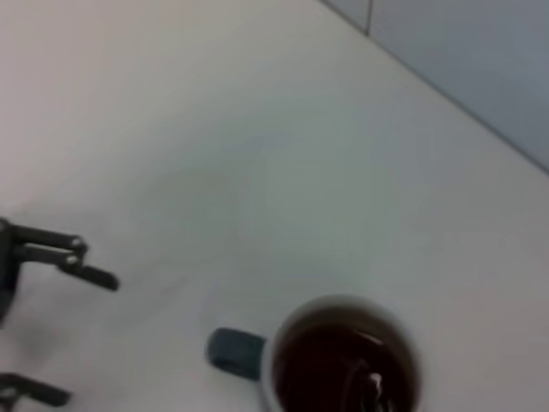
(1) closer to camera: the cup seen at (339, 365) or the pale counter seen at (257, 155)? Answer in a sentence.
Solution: In the comparison between the cup seen at (339, 365) and the pale counter seen at (257, 155), the closer to the camera is the cup.
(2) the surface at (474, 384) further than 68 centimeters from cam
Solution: No
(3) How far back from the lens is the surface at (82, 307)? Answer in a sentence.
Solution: The distance from the camera to the surface at (82, 307) is 35.8 centimeters.
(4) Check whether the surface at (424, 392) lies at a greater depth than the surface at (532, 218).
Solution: No
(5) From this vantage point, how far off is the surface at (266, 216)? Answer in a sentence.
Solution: In camera coordinates, the surface at (266, 216) has a depth of 38.6 centimeters.
